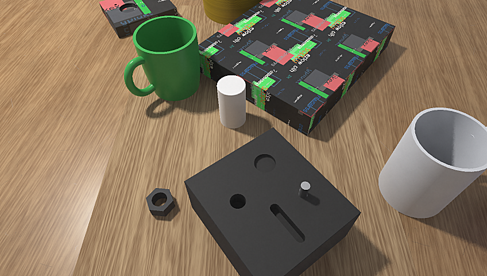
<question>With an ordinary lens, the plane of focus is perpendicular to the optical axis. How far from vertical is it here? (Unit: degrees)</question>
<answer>53°</answer>
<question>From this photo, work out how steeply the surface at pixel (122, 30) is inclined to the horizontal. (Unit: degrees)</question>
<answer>90°</answer>
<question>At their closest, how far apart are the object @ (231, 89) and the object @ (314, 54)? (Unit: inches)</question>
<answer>0.8 inches</answer>
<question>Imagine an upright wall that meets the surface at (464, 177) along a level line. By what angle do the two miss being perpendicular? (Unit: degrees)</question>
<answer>90°</answer>
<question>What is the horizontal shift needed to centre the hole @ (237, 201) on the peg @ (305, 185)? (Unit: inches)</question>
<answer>2.4 inches</answer>
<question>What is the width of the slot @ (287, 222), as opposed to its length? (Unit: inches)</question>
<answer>0.3 inches</answer>
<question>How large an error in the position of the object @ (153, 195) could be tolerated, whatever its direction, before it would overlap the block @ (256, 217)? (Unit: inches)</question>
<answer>0.7 inches</answer>
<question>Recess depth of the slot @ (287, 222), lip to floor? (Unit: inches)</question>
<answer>0.4 inches</answer>
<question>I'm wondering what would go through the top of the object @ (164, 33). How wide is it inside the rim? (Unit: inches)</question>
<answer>2.8 inches</answer>
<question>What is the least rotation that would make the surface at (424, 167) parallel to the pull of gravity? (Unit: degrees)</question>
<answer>0°</answer>
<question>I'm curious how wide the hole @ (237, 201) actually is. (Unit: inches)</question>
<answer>0.6 inches</answer>
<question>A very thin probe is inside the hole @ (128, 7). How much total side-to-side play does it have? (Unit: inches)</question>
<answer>1.2 inches</answer>
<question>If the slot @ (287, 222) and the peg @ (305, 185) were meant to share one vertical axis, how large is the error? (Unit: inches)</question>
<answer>1.2 inches</answer>
